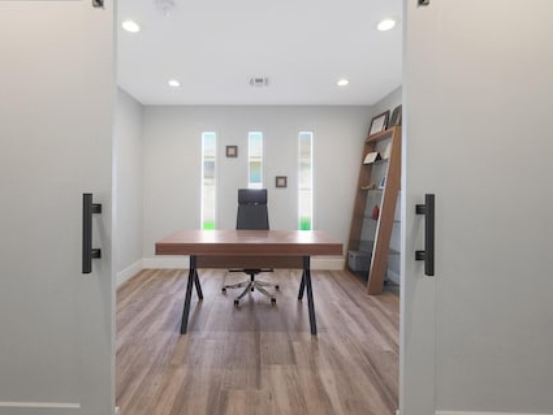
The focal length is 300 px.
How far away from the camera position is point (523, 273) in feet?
4.15

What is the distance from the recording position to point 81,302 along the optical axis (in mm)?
1163

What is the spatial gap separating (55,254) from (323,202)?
396 cm

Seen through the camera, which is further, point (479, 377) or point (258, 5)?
point (258, 5)

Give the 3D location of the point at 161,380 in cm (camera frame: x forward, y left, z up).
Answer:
(183, 70, -104)

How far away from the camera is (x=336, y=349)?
2.31 metres

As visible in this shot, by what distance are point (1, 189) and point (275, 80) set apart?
2.99m

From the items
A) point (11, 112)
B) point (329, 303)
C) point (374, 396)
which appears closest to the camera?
point (11, 112)

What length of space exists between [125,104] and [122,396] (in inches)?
138

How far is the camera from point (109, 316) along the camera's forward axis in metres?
1.17

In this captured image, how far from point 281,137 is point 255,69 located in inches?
60.5

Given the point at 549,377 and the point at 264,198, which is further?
the point at 264,198

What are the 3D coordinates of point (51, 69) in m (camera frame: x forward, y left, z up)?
(1.11, 0.90, 0.55)

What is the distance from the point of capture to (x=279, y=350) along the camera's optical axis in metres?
2.25

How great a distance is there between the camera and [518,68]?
123 cm

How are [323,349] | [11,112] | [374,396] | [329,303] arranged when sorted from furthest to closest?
[329,303] → [323,349] → [374,396] → [11,112]

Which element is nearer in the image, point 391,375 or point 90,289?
point 90,289

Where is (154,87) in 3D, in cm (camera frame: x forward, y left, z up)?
(371, 159, 155)

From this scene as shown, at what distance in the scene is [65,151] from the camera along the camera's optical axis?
1.13m

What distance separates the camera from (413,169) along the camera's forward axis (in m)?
1.21

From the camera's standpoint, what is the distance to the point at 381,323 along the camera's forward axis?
112 inches

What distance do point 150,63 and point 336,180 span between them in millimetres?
3057

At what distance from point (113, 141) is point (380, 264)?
3.36 metres
